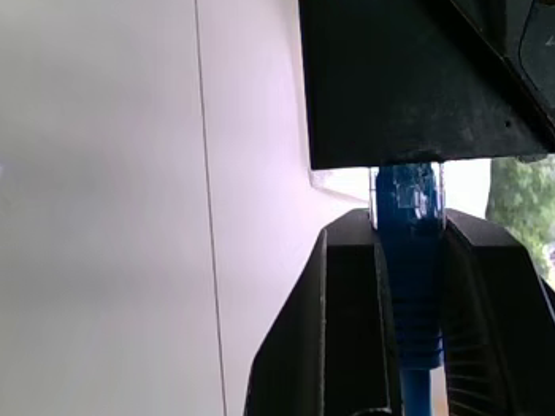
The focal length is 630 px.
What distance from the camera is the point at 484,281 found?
7.2 cm

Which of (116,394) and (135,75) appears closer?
(116,394)

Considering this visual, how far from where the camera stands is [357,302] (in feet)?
0.237

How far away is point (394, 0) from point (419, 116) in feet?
0.053

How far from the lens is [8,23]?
8.17 inches

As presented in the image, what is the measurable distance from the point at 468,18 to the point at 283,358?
1.92 inches

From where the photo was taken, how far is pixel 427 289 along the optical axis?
0.288 ft

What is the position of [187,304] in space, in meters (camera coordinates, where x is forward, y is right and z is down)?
(0.246, -0.035, 0.037)

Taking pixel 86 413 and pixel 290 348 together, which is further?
pixel 86 413

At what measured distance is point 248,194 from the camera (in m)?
0.305

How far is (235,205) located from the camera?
0.293 meters

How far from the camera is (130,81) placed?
0.256 meters

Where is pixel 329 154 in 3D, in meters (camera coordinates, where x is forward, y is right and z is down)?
(0.088, 0.007, -0.008)

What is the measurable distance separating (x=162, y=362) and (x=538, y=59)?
0.594ft

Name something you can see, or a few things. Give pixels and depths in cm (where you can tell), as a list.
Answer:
- small black box (352, 16): 8.6 cm
- blue Ethernet cable (411, 289)

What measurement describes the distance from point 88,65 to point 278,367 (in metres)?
0.196

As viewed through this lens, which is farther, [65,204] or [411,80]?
[65,204]

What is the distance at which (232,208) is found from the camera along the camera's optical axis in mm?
290
